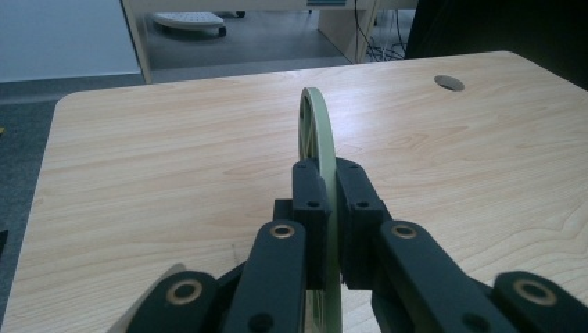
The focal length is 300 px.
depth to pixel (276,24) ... 206.7 cm.
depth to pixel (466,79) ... 50.3 cm.
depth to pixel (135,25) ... 123.7 cm.
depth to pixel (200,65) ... 155.4 cm.
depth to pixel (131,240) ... 23.8 cm.
